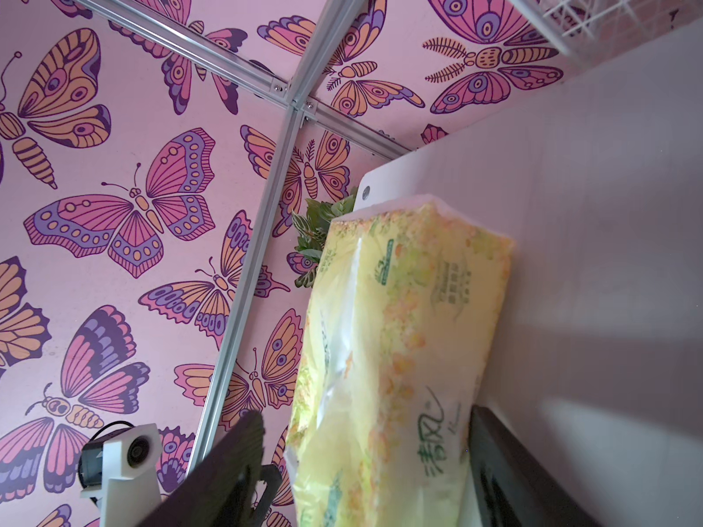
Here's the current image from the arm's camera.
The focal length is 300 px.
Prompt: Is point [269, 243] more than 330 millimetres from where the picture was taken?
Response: Yes.

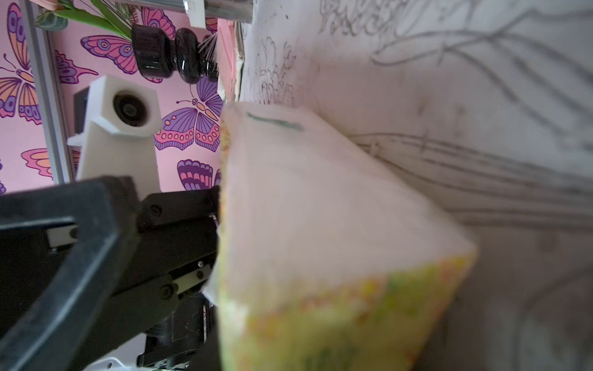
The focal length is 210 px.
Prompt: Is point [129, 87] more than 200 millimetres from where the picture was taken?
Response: No.

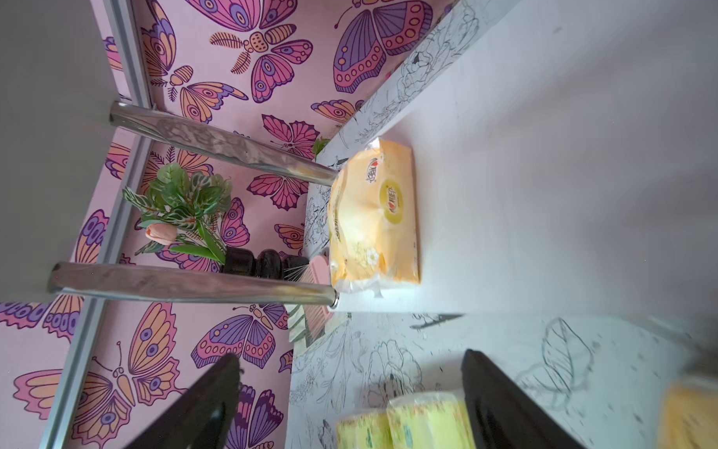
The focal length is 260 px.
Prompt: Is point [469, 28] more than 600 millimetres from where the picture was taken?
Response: No.

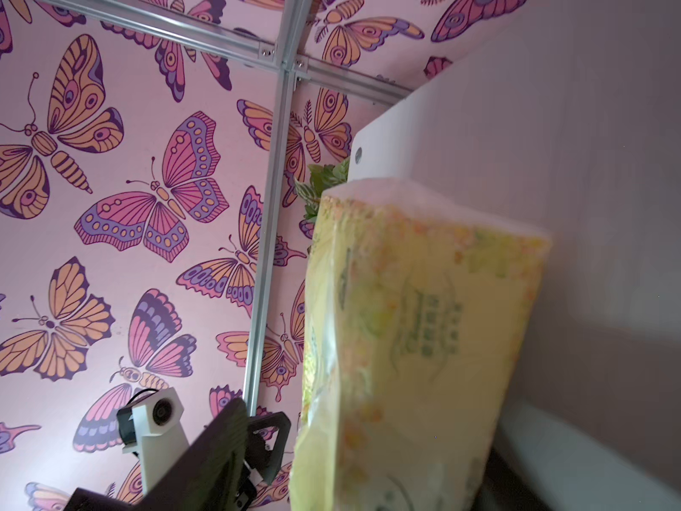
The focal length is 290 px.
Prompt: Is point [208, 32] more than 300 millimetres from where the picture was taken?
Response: Yes.

